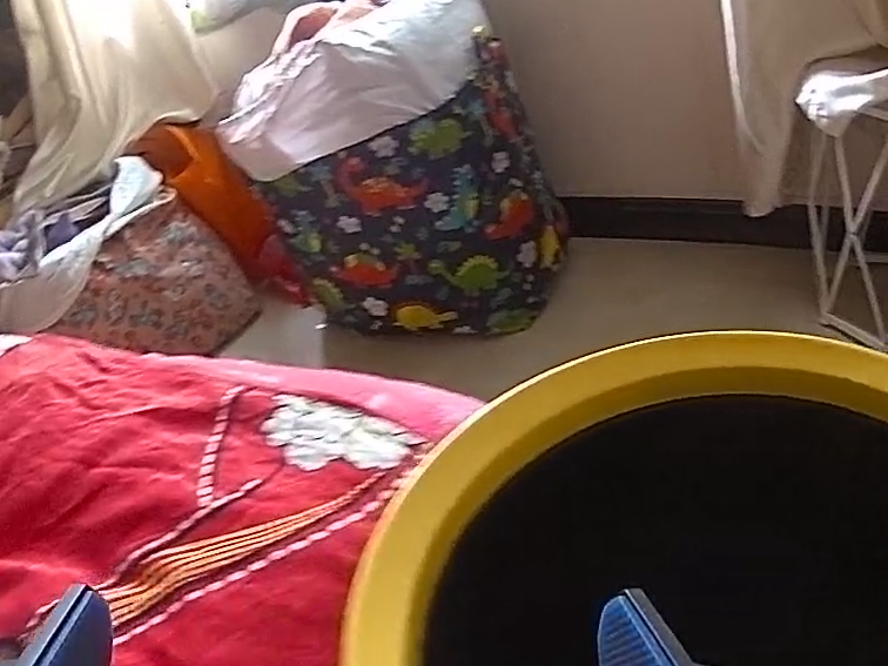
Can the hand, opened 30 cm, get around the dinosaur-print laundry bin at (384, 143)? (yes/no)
No

